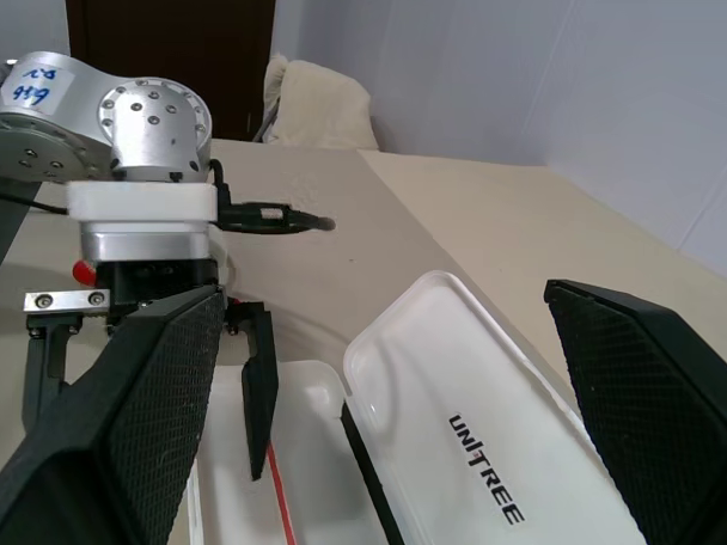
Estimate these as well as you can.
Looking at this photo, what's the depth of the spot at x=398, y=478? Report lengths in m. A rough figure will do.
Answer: Roughly 0.24 m.
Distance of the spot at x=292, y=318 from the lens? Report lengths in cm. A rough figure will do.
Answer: It's 35 cm away.
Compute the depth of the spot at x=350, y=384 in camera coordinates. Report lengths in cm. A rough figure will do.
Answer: Depth: 28 cm.
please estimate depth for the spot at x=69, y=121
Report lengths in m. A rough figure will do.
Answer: Around 0.21 m.
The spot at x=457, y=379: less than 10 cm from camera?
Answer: no
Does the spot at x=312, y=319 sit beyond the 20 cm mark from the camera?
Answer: yes
